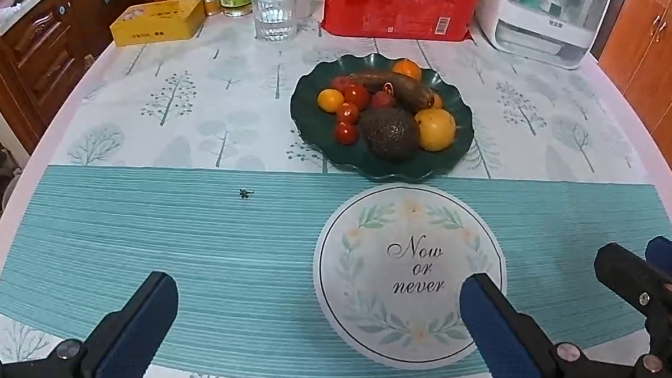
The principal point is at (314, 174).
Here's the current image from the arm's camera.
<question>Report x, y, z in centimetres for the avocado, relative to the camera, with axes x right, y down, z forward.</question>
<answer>8.3, -5.2, 37.4</answer>
